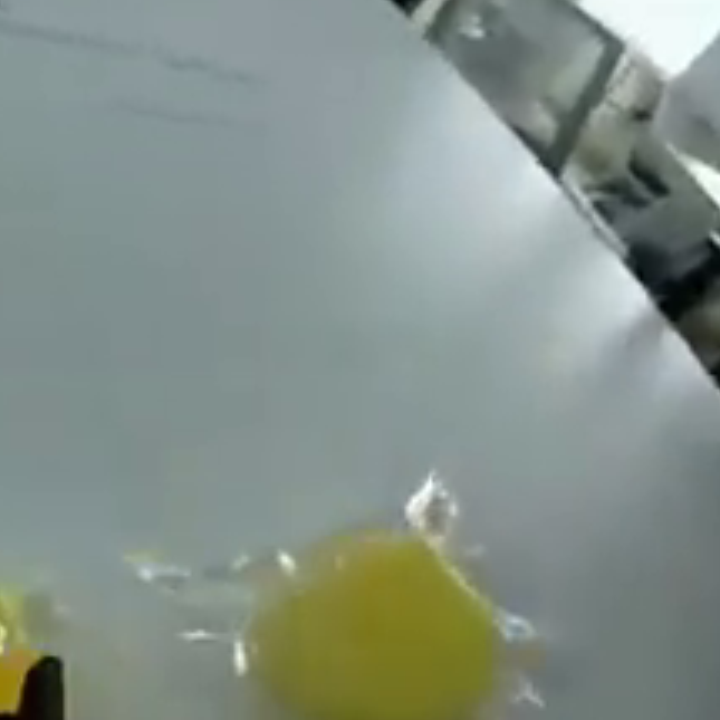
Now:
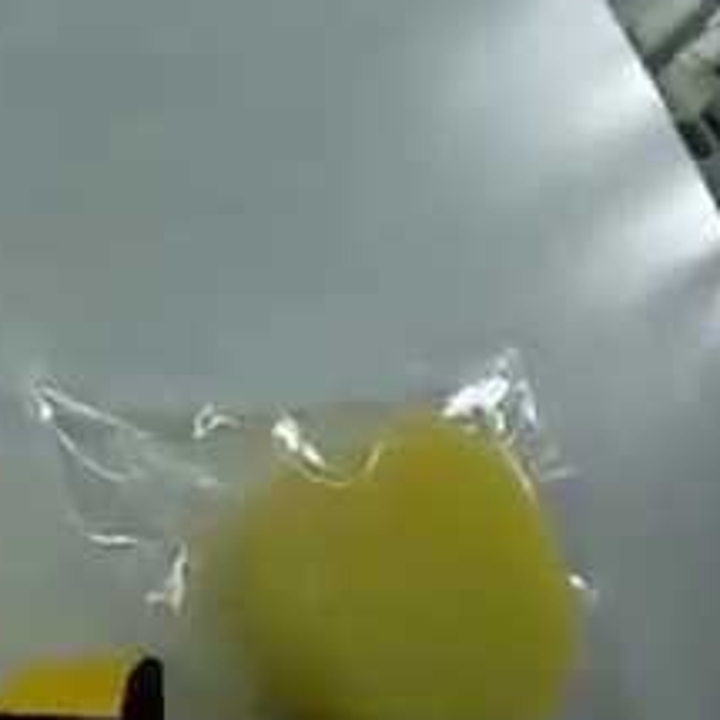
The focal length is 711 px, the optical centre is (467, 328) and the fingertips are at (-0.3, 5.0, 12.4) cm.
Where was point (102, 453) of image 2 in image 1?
[184, 593]
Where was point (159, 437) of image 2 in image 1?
[213, 576]
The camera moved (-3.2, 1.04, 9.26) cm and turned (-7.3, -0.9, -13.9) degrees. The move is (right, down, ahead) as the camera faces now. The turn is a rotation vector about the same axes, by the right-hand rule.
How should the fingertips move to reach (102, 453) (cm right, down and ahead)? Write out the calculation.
Same point in image 1: (184, 593)
Lens distortion: too large to triangulate
Estimated depth: about 13.3 cm
Right of the camera: about -7.6 cm
Down from the camera: about 2.6 cm
Offset = (right, down, depth) - fingertips = (-7.6, 2.6, 13.3) - (-0.3, 5.0, 12.4) = (-7.3, -2.4, 0.9) cm
Between the fingers? no
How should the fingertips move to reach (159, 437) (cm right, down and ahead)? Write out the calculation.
Same point in image 1: (213, 576)
Lens distortion: too large to triangulate
Estimated depth: about 14.5 cm
Right of the camera: about -6.8 cm
Down from the camera: about 2.4 cm
Offset = (right, down, depth) - fingertips = (-6.8, 2.4, 14.5) - (-0.3, 5.0, 12.4) = (-6.5, -2.6, 2.1) cm
Between the fingers? no
